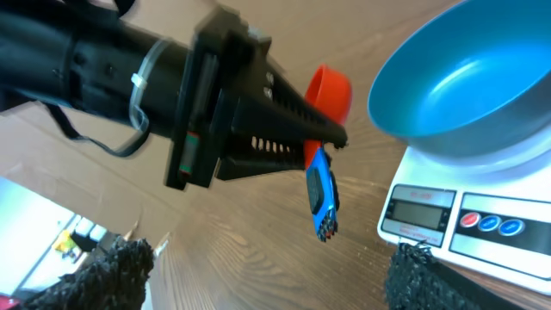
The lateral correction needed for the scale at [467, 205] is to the right.
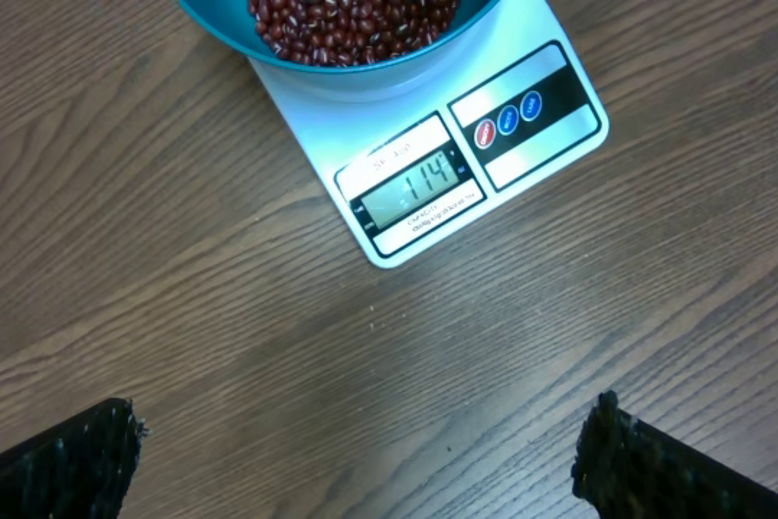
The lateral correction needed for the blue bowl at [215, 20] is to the left.
